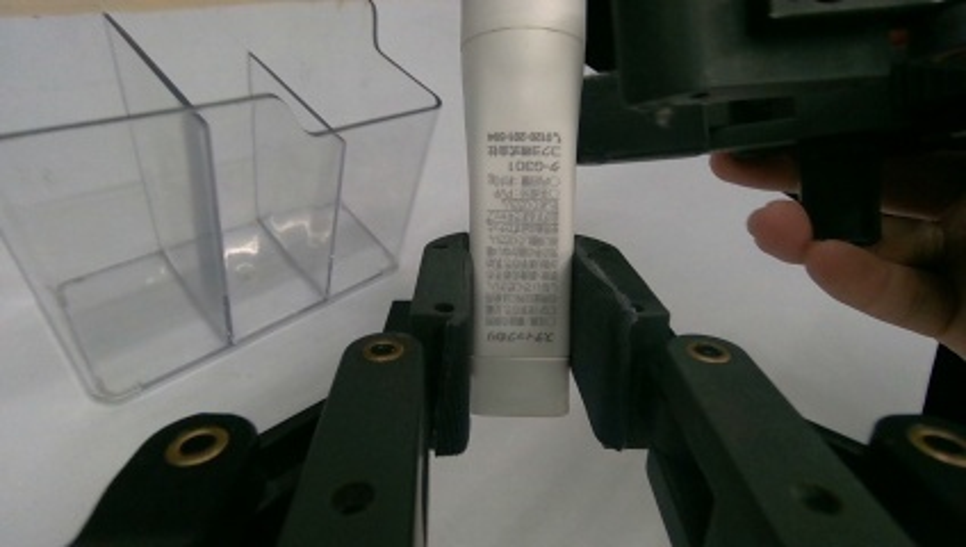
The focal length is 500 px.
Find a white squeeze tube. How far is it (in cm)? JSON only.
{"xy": [520, 33], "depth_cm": 9.1}
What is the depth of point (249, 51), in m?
0.173
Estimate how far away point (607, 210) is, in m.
0.326
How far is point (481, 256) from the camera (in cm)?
9.9
